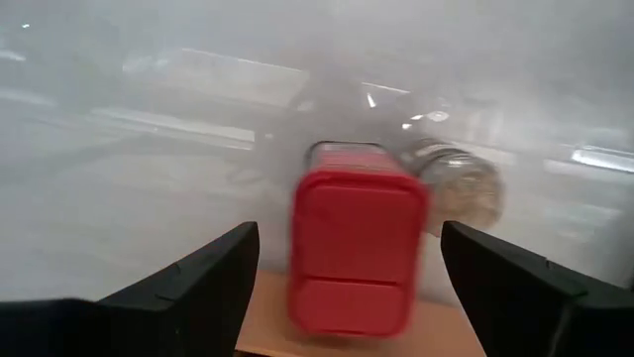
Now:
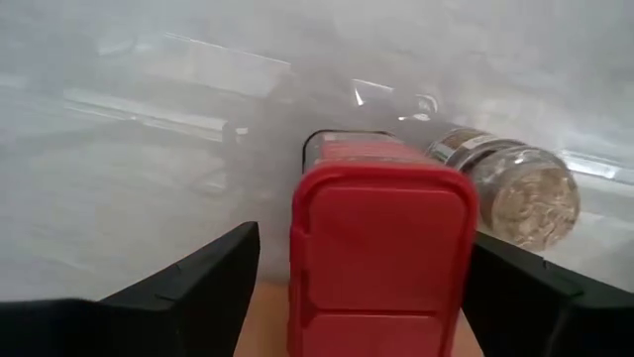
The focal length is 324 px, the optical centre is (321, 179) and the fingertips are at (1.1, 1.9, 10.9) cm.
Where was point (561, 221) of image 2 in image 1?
[486, 213]
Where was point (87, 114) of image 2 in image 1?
[117, 126]
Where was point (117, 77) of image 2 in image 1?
[143, 93]
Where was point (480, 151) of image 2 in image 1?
[432, 157]
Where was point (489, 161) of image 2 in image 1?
[434, 165]
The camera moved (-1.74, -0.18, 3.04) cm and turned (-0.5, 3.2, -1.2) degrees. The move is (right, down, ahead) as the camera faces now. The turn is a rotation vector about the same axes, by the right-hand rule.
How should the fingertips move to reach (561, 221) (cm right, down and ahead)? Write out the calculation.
Match in image 1: (486, 213)
Lens distortion: small
With the camera's turn undone = (486, 213) rotated by (0.5, -3.2, 1.2) degrees = (463, 212)
Shift in x = 463 − 561 = -98 px
Pixels from centre = 463 − 321 = 142 px
Depth = (focal length × move right − pixels from centre × move ahead) / shift = (324 × (-1.74) − 142 × 3.04) / (-98) = (-563.76 − 431.68) / (-98) = -995.44 / (-98) = 10.2 cm
Right of the camera = (x − centre x) × depth / focal length = (561 − 321) × 10.2 / 324 = 7.6 cm
Down from the camera = (y − centre y) × depth / focal length = (221 − 179) × 10.2 / 324 = 1.3 cm
From the fingertips = (right, down, depth) − fingertips = (7.6, 1.3, 10.2) − (1.1, 1.9, 10.9) = (6.5, -0.6, -0.7) cm
Is that point where the fingertips would close? no
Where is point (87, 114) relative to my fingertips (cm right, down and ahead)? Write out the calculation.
Match in image 1: (117, 126)
Lens distortion: small
With the camera's turn undone = (117, 126) rotated by (0.5, -3.2, 1.2) degrees = (92, 116)
Shift in x = 92 − 87 = 5 px, too small to triangulate
Depth by eye ≈ 15.4 cm
Right of the camera ≈ -11.3 cm
Down from the camera ≈ -3.1 cm
From the fingertips = (right, down, depth) − fingertips = (-11.3, -3.1, 15.4) − (1.1, 1.9, 10.9) = (-12.4, -5.0, 4.5) cm
Is that point where the fingertips would close? no
